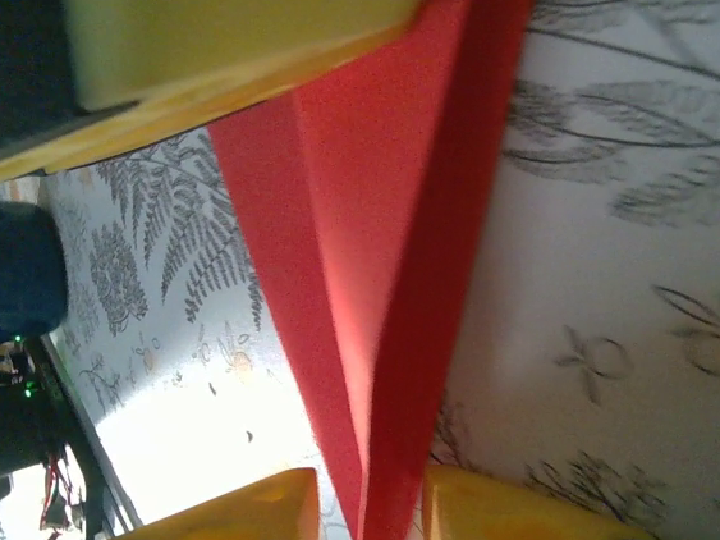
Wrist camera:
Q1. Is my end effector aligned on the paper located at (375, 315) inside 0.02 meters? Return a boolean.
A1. False

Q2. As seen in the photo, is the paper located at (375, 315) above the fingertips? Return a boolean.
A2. True

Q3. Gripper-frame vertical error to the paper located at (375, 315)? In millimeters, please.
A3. Up by 31 millimeters

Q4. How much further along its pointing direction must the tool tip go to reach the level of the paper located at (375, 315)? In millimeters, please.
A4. 12 millimeters

